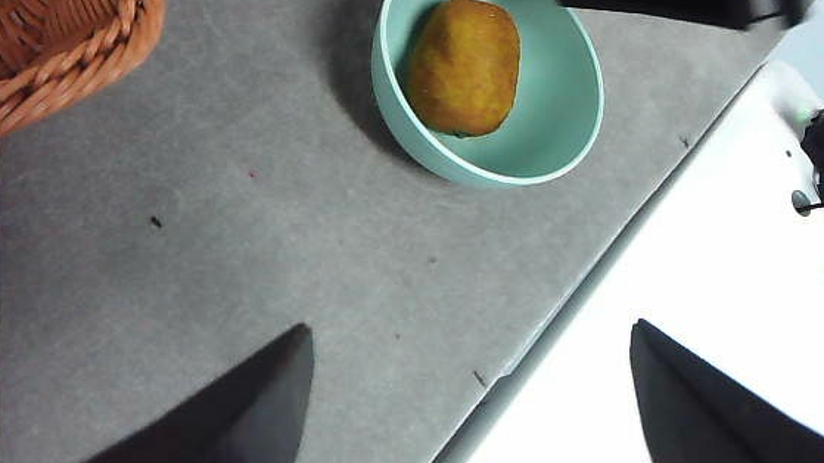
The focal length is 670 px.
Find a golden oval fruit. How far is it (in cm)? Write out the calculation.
Position in the image: (463, 65)
Opposite edges: (451, 133), (476, 0)
Span in the image = sqrt((476 - 451)**2 + (133 - 0)**2) = 135 px
True span ~ 6.7 cm
Distance from the camera = focal length * true span / span in the image = 670 * 6.7 / 135 = 33.3 cm
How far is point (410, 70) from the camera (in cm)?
33.0
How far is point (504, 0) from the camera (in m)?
0.35
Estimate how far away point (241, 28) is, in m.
0.32
